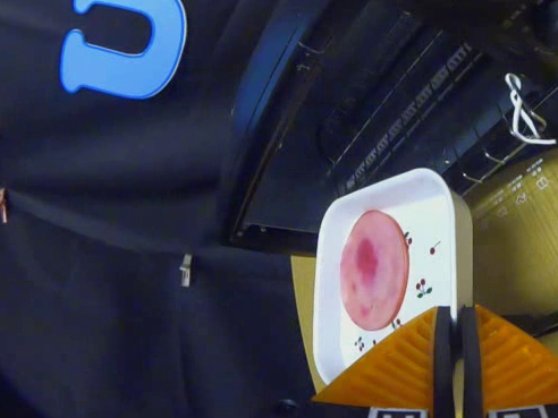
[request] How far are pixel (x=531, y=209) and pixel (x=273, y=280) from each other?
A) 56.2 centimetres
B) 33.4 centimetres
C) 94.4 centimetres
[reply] C) 94.4 centimetres
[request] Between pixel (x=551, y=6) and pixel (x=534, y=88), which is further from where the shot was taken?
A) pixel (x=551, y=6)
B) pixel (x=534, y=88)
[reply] B) pixel (x=534, y=88)
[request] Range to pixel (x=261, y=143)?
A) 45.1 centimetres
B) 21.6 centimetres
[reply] B) 21.6 centimetres
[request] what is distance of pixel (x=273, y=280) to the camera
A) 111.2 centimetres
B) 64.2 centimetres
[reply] A) 111.2 centimetres
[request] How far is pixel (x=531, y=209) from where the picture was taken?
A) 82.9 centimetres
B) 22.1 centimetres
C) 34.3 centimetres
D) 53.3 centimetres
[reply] B) 22.1 centimetres
